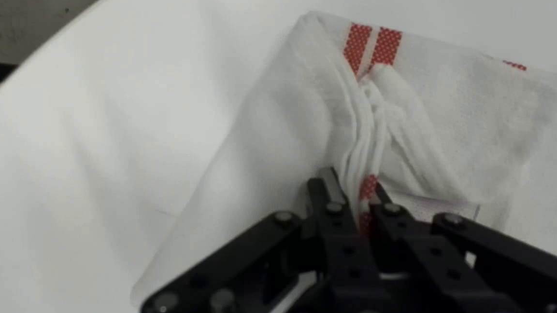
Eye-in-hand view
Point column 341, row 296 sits 3.2 in from the camera.
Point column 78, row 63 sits 7.8 in from the camera.
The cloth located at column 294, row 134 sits 6.9 in from the camera.
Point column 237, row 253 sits 4.0 in from the camera.
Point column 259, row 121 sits 7.1 in from the camera.
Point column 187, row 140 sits 7.7 in from the camera.
